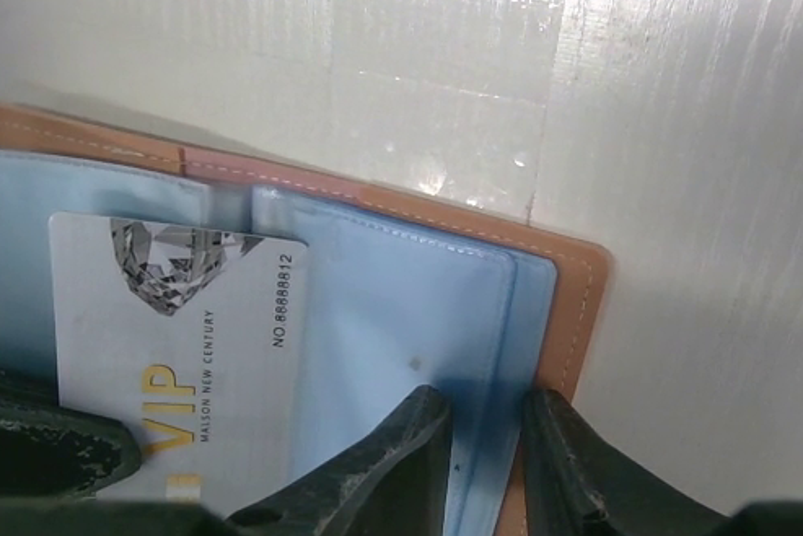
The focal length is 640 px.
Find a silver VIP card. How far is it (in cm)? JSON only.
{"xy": [179, 320], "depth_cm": 15.0}
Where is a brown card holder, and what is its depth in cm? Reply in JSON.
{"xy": [5, 127], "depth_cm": 15.9}
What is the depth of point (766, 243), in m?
0.13
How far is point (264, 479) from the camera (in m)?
0.17
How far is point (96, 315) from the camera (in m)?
0.15
